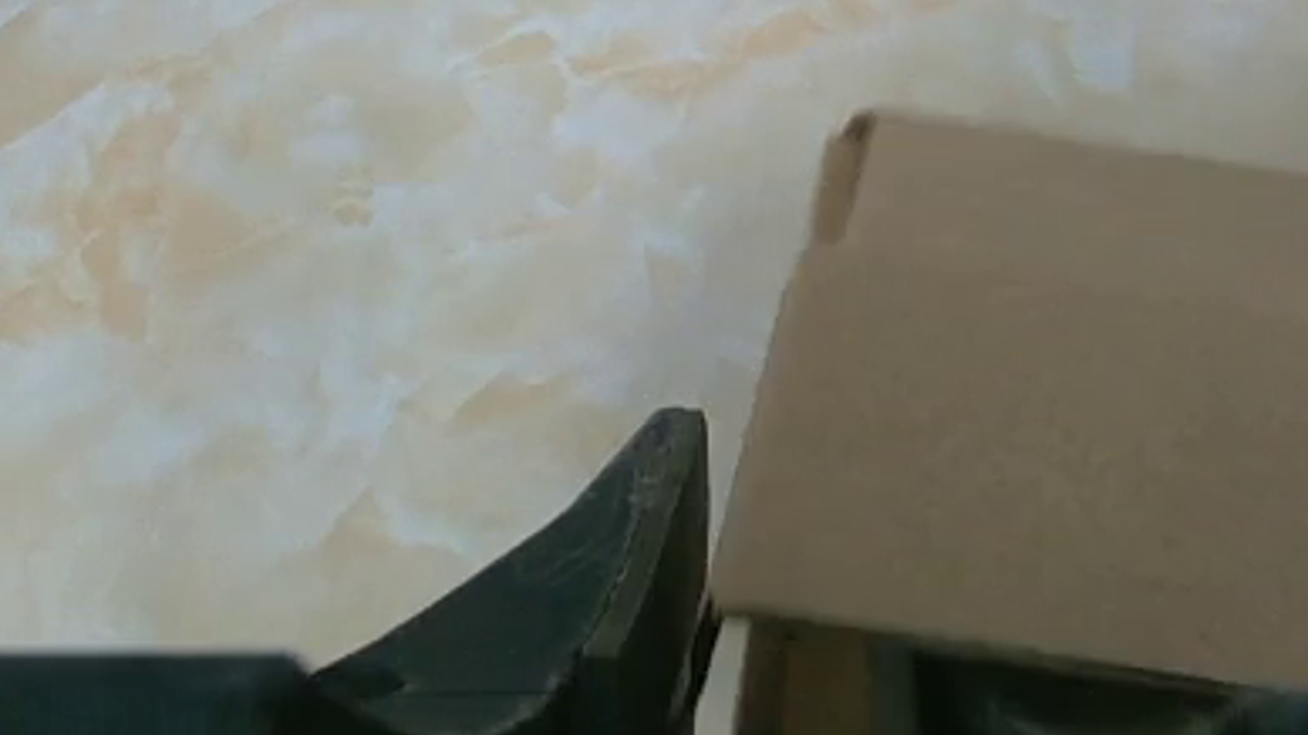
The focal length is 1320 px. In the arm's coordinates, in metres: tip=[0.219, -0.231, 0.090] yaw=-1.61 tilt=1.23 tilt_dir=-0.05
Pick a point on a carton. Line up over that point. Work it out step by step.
Carton: at (1198, 433)
Where the gripper would land: (777, 434)
Offset right in the picture ≈ 0.031 m
Offset up in the picture ≈ -0.013 m
Picture right, in the arm's axes = (cos(yaw), sin(yaw)) = (cos(-1.61), sin(-1.61)) = (-0.039, -0.999)
Picture up, in the arm's axes = (-sin(yaw), cos(yaw)) = (0.999, -0.039)
Move = offset right · picture right + offset up · picture up = 0.031 · (-0.039, -0.999) + (-0.013) · (0.999, -0.039) = (-0.014, -0.030) m
New position = tip + move = (0.219, -0.231) + (-0.014, -0.030) = (0.205, -0.261) m
Distance to move = √((-0.014)² + (-0.030)²) = 0.033 m
Lined up to begin with (within 0.02 m)? 0.033 ≥ 0.02, so no
